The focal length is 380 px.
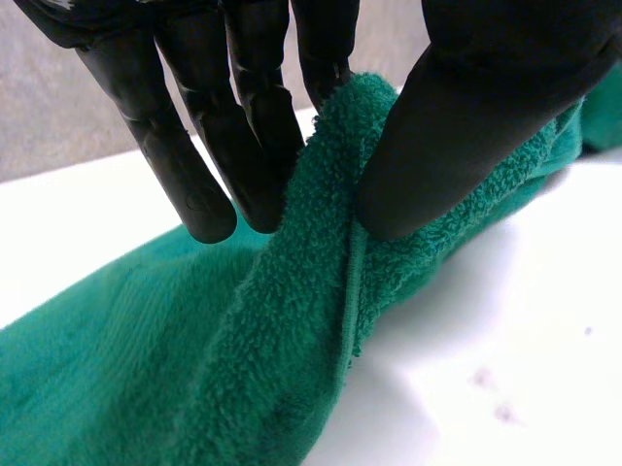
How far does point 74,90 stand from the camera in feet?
1.903

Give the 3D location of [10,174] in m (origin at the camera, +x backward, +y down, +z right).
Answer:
(-0.566, -0.093, -0.452)

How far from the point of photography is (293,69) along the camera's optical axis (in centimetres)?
77.4

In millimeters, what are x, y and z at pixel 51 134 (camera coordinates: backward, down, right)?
(-581, -157, -399)

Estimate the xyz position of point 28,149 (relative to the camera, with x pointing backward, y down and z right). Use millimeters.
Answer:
(-570, -130, -428)

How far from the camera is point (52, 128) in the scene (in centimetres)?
58.0

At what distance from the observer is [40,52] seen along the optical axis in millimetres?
545

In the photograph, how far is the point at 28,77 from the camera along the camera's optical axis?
0.546 meters

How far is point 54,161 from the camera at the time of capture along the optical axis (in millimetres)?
591

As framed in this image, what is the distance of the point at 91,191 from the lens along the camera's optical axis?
43.7 cm

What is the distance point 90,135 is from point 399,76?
70.8 centimetres

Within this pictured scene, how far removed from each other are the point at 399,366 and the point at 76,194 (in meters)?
0.404

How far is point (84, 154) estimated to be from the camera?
24.06 inches

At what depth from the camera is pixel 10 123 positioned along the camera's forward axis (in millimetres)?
549
